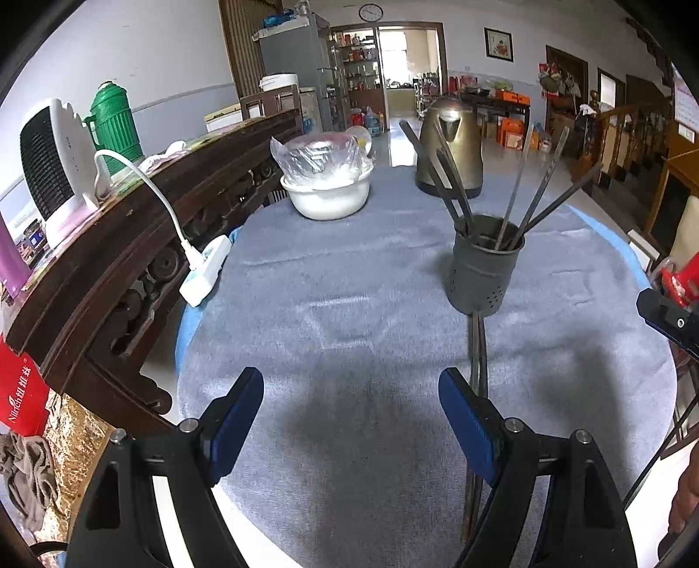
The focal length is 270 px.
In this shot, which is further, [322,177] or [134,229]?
[322,177]

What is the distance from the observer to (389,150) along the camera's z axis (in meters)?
2.839

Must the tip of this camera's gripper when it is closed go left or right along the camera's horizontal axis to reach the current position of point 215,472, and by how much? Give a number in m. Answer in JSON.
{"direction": "left", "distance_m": 0.038}

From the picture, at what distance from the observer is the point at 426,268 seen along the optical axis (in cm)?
37.7

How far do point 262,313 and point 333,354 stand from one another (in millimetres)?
122

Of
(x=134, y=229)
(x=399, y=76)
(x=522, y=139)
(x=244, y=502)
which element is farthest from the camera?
(x=399, y=76)

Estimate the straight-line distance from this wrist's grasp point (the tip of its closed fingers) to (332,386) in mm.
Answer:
148

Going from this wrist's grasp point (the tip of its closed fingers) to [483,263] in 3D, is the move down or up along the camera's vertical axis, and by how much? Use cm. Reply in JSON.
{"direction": "up", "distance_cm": 7.3}

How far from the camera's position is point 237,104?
1250mm

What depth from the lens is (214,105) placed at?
1.535 metres

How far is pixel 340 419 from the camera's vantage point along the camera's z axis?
0.790ft

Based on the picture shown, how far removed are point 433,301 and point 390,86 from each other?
493.2cm

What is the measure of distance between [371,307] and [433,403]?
145 millimetres

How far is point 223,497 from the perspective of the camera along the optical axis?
0.192 metres

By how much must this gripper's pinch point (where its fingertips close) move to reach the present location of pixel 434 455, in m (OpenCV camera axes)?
(0.077, 0.104, 0.072)

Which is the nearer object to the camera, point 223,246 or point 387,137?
point 223,246

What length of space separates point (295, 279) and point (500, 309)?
0.952ft

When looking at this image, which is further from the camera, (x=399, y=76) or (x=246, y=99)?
(x=399, y=76)

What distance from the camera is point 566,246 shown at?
1.238 ft

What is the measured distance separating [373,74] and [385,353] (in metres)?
4.749

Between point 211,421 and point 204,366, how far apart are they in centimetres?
26.7

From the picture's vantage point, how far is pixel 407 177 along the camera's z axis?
63.3 cm

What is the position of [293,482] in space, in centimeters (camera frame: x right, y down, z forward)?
(-4.9, 16.5, 20.0)

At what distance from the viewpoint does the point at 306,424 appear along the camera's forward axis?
0.241 metres

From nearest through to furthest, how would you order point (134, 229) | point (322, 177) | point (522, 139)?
point (134, 229), point (322, 177), point (522, 139)

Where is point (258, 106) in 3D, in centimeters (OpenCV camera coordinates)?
(-54.0, -117.6, 125.1)

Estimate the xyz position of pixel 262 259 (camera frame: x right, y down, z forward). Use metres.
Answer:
(-0.147, -0.071, 0.441)
